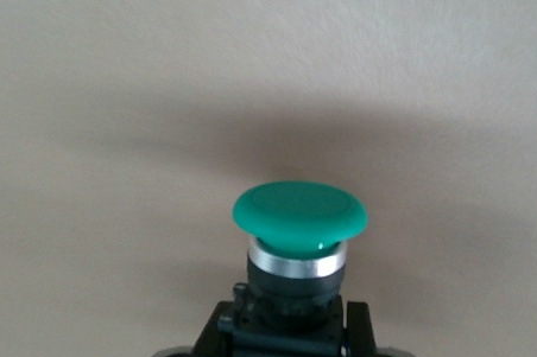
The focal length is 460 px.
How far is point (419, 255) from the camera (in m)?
0.21
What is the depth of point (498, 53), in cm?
19.4
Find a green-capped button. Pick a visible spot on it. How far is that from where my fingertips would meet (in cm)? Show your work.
Where the fingertips would meet: pixel (294, 330), depth ~ 16.4 cm
Green-capped button: pixel (299, 217), depth ~ 13.1 cm
Ahead = object depth - fingertip depth = 13.1 - 16.4 = -3.3 cm
Right of the fingertips ~ 0.4 cm
Down from the fingertips ~ -4.4 cm
Total distance = sqrt(ahead**2 + right**2 + down**2) = sqrt((-3.3)**2 + 0.4**2 + (-4.4)**2) = 5.5 cm
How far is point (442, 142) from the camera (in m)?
0.20
